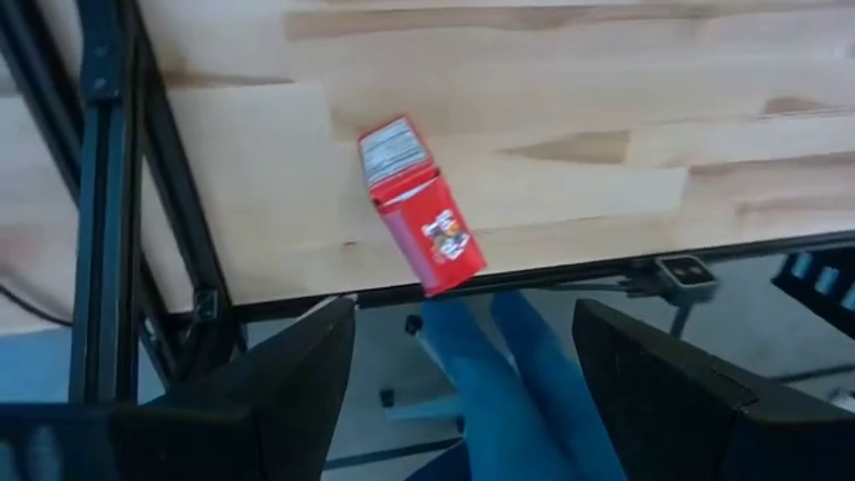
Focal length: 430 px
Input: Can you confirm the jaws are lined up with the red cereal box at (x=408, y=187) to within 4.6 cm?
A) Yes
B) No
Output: A
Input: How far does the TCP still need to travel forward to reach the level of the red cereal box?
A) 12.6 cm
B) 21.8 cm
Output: A
